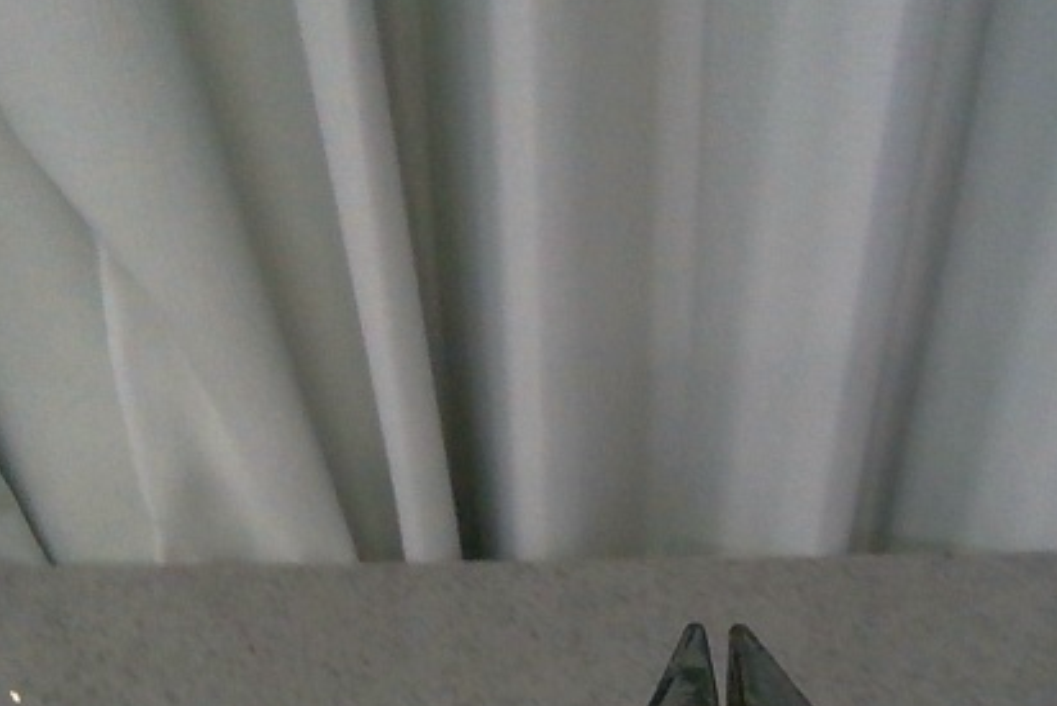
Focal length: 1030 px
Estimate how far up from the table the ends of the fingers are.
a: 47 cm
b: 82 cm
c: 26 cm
c: 26 cm
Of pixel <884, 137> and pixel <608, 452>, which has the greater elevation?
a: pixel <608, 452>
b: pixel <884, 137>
b: pixel <884, 137>
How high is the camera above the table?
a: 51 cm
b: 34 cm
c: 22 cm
b: 34 cm
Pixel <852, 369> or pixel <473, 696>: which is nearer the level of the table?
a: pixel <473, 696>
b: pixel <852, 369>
a: pixel <473, 696>
